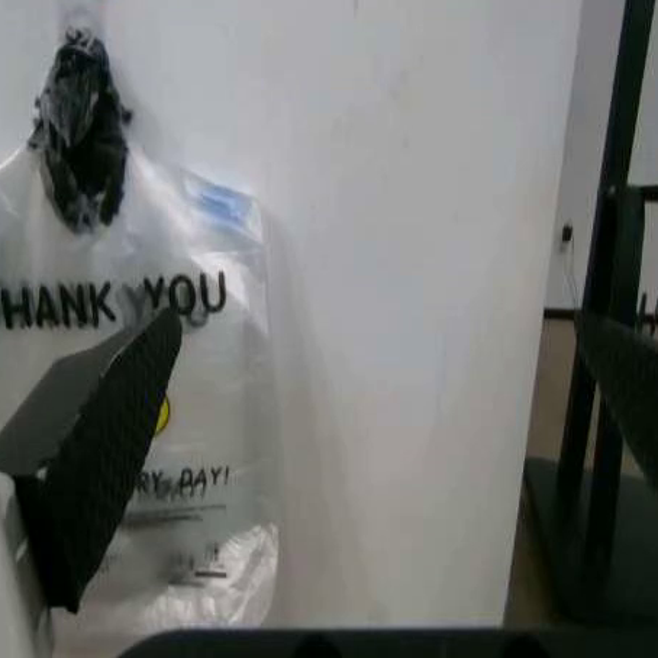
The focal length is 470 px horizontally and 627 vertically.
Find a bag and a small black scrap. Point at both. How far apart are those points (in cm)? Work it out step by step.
Bag: pixel (51, 255), depth ≈ 44.1 cm
Small black scrap: pixel (80, 121), depth ≈ 42.1 cm
Gap in the image plane ≈ 9.7 cm
Depth gap = 44.1 - 42.1 = 2.0 cm
Distance = √(gap in the image plane² + depth gap²) = √(9.7² + 2.0²) = 9.9 cm
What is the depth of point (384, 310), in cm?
52.2
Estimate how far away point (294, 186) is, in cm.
48.6
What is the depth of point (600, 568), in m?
0.838
